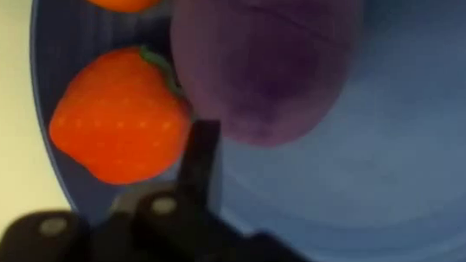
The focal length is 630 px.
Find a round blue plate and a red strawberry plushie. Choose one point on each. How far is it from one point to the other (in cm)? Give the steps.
Round blue plate: at (462, 8), depth ≈ 25.6 cm
Red strawberry plushie: at (120, 120), depth ≈ 23.3 cm
Gap in the image plane ≈ 14.0 cm
Depth gap = 25.6 - 23.3 = 2.3 cm
Total distance = sqrt(gap in the image plane^2 + depth gap^2) = sqrt(14.0^2 + 2.3^2) = 14.2 cm
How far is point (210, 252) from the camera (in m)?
0.096
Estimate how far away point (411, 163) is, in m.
0.269
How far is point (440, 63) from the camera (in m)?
0.261
